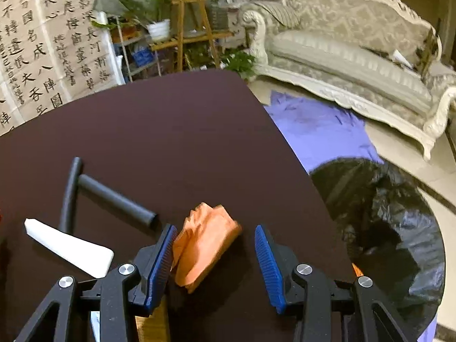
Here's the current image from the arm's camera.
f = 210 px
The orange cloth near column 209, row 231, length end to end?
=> 4.6 cm, roughly.
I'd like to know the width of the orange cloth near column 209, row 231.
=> That'd be about 2.7 cm.
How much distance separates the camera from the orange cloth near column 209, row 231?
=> Maybe 11.9 cm.
